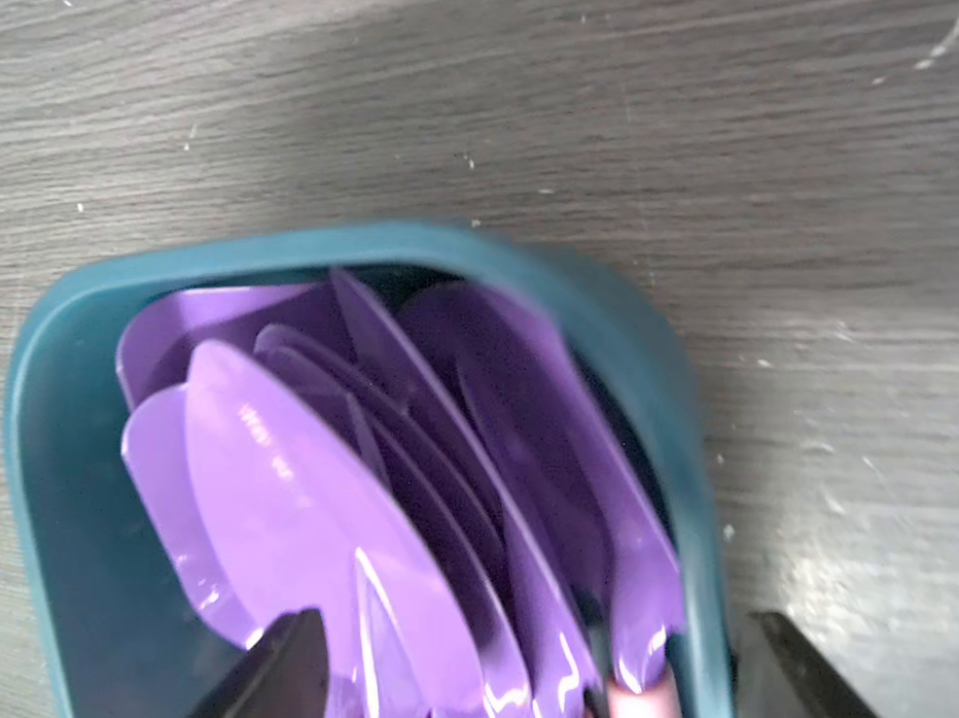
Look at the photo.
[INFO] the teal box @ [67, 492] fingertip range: 12.1 cm
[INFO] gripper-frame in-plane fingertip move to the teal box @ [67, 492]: left by 10.9 cm, down by 2.1 cm
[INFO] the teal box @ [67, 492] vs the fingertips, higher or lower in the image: higher
